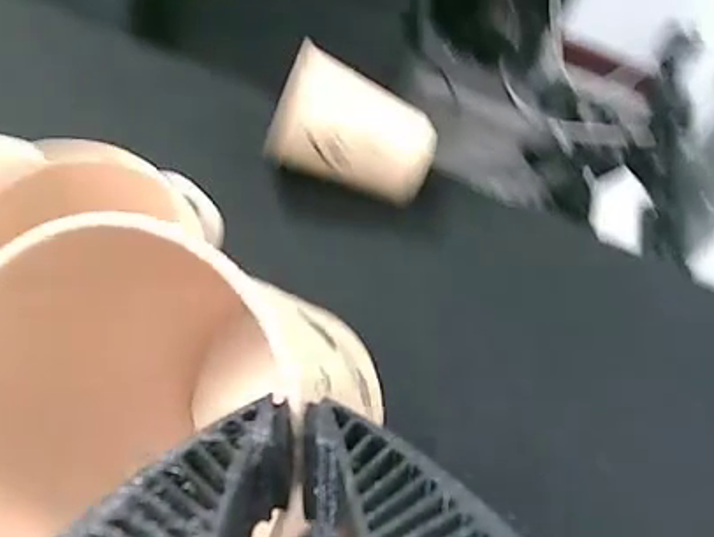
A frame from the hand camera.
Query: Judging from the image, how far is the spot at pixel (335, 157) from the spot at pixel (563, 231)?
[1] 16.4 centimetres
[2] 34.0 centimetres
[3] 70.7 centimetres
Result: 1
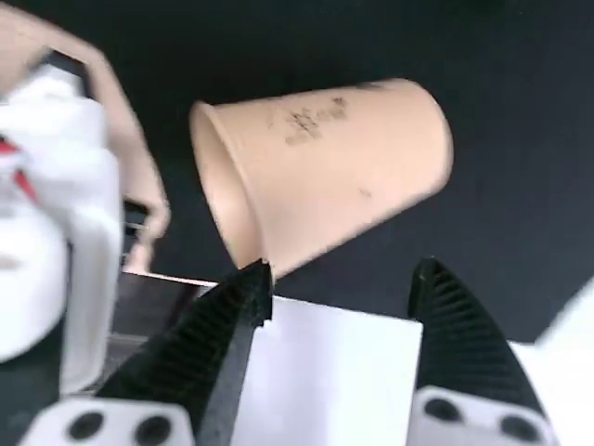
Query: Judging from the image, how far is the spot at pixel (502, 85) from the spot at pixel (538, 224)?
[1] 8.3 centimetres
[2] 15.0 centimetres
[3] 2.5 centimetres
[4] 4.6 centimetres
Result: 2
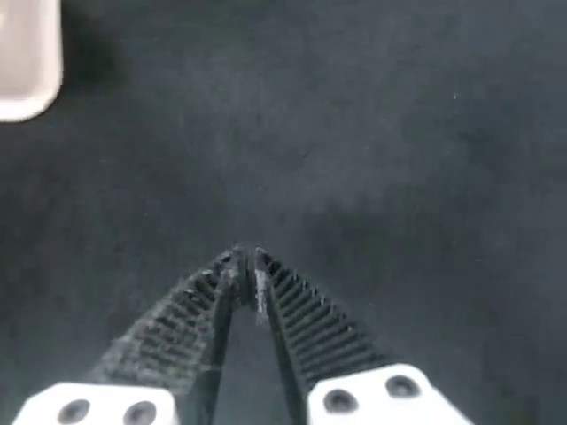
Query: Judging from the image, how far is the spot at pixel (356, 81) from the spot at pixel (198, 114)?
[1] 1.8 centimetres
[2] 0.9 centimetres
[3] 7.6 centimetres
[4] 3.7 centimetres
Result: 3
